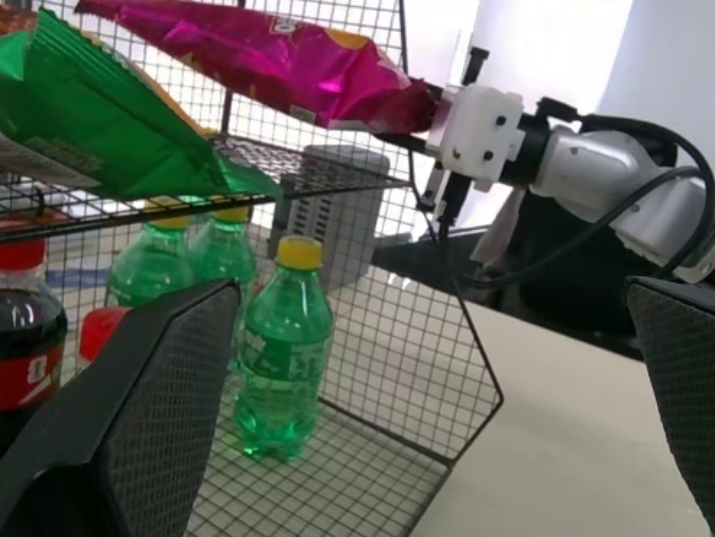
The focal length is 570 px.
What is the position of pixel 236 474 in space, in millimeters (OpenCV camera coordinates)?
(-80, 137, 386)

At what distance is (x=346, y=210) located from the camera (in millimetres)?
665

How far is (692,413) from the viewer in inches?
3.18

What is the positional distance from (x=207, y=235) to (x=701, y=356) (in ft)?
1.278

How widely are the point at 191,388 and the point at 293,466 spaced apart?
34.5cm

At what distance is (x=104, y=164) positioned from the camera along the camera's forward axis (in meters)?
0.172

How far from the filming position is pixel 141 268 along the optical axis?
0.378 m

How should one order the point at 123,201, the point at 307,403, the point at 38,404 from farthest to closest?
the point at 307,403
the point at 38,404
the point at 123,201

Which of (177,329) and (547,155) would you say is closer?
(177,329)

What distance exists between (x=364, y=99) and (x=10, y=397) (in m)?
0.237

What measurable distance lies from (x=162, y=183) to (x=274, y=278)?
0.183 m

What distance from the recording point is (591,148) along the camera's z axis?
33.2cm

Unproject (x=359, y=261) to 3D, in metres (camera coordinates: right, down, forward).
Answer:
(0.003, -0.009, 0.743)

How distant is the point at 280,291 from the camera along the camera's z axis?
37.1 cm

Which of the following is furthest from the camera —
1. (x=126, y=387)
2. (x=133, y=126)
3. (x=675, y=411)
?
(x=133, y=126)

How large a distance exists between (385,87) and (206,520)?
270 millimetres

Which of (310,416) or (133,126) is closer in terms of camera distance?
(133,126)

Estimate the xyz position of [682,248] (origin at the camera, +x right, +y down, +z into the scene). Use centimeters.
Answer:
(19.2, -1.2, 32.5)

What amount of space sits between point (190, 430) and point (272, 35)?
0.760 feet

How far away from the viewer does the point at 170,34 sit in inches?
10.29

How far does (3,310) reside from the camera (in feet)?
0.957

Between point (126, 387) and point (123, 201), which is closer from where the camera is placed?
point (126, 387)

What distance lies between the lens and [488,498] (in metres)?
0.407
